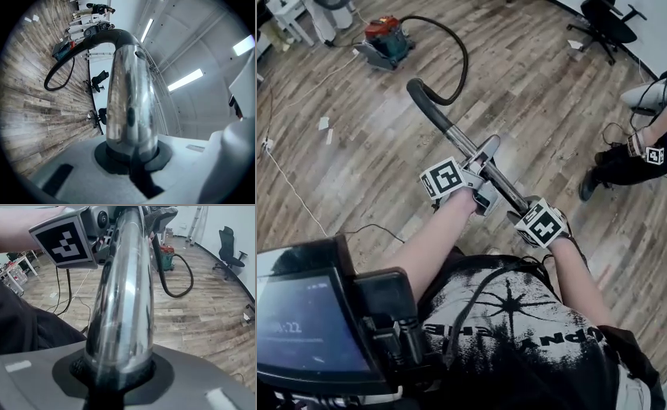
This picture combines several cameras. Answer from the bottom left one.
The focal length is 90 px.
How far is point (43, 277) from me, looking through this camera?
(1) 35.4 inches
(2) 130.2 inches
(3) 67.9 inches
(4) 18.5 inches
3
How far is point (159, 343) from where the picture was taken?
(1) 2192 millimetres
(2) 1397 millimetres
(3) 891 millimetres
3
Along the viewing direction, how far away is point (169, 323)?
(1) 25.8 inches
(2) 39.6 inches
2
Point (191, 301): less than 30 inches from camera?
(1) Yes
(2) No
2
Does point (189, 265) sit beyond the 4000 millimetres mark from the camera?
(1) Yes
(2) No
2
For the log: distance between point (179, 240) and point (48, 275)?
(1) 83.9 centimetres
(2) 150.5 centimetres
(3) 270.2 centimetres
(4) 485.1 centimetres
4
